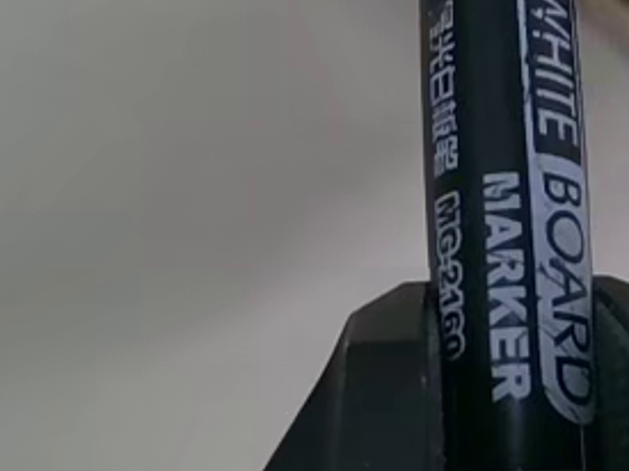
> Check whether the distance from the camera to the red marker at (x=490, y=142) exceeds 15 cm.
nope
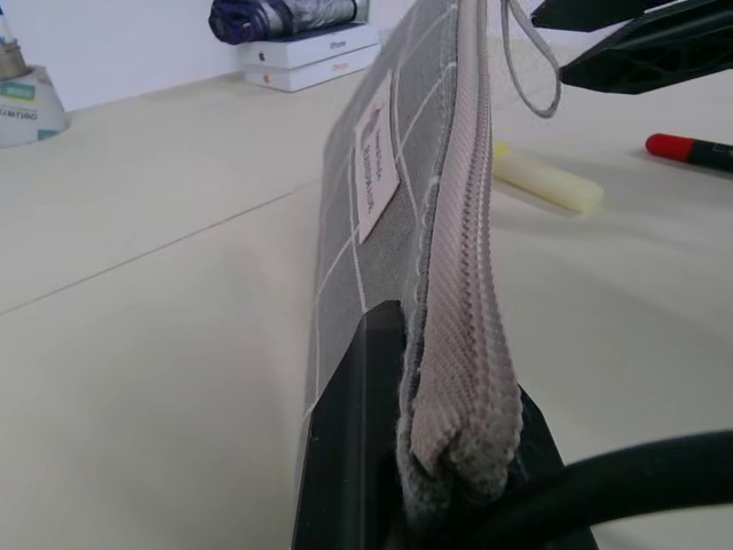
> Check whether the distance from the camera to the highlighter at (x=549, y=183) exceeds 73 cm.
nope
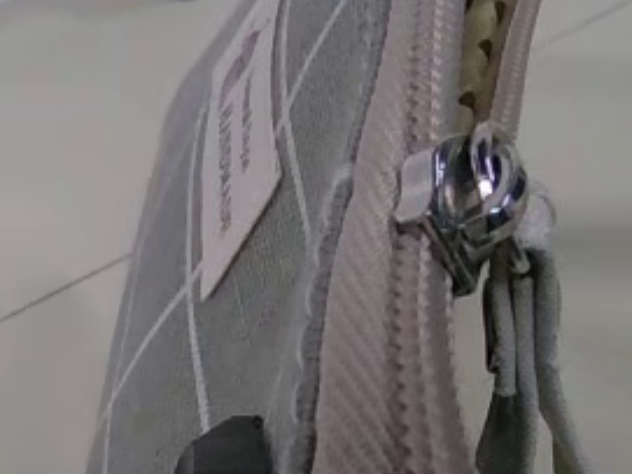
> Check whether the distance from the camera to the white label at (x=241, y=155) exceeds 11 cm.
yep
